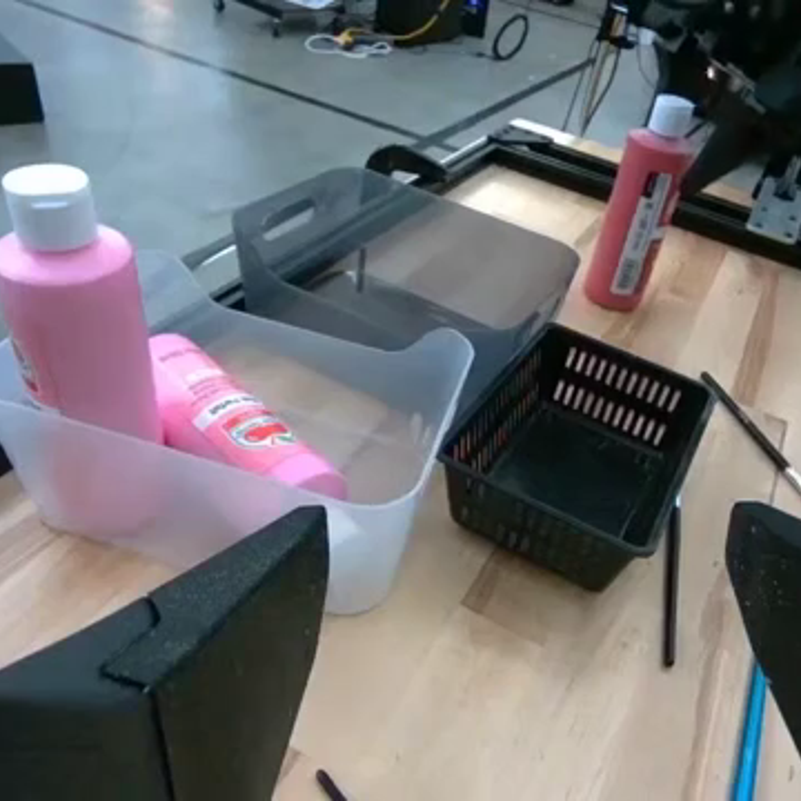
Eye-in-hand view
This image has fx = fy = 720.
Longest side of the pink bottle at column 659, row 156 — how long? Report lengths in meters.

Approx. 0.164 m

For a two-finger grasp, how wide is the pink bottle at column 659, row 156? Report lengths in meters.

Approx. 0.047 m

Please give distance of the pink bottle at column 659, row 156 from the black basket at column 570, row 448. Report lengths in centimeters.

Approx. 22.9 cm

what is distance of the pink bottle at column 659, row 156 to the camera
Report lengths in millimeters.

Approx. 516 mm

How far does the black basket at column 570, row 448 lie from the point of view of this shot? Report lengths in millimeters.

Approx. 447 mm

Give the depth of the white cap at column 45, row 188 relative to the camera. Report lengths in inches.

Approx. 9.7 in

